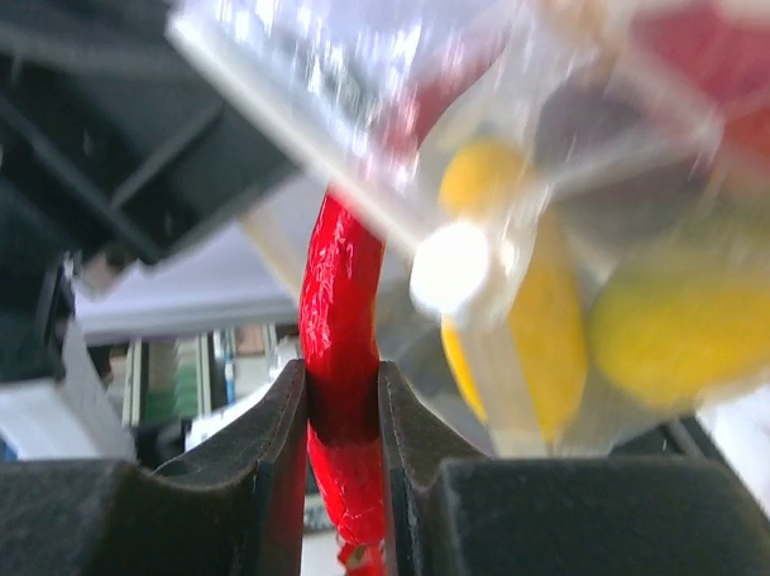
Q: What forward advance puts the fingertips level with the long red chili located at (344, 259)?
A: 0.6 centimetres.
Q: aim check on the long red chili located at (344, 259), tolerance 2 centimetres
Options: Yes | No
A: No
